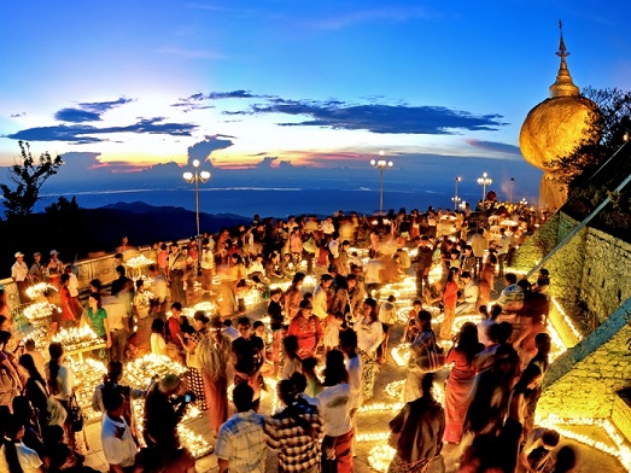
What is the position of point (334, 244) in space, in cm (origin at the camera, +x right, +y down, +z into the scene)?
(51, 21, 1495)

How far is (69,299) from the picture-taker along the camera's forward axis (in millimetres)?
11485

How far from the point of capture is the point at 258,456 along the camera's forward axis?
4.87m

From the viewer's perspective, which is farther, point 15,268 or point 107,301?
point 15,268

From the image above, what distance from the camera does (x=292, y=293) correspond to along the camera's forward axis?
32.6 feet

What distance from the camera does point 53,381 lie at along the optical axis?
21.5 ft

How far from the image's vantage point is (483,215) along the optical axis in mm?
28559

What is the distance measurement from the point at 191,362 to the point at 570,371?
517 cm

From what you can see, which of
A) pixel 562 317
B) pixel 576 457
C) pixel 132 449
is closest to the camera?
pixel 576 457

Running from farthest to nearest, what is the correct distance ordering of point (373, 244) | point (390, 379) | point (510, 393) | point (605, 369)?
1. point (373, 244)
2. point (390, 379)
3. point (605, 369)
4. point (510, 393)

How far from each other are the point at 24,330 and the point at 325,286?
7750mm

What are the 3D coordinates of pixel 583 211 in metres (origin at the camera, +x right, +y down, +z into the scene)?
(7.44, -0.68, 15.90)

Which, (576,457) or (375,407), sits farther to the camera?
(375,407)

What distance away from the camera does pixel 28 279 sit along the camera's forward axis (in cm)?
1391

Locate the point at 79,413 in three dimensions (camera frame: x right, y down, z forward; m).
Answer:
(-2.98, 2.23, 7.00)

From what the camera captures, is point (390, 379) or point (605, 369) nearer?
point (605, 369)

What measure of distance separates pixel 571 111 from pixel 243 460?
26.1 meters

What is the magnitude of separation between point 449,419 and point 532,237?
12404 millimetres

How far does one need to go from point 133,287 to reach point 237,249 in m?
5.02

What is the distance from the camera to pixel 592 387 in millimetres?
7736

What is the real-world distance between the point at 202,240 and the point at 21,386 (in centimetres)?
1108

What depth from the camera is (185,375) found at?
334 inches

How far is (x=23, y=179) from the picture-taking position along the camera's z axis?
121ft
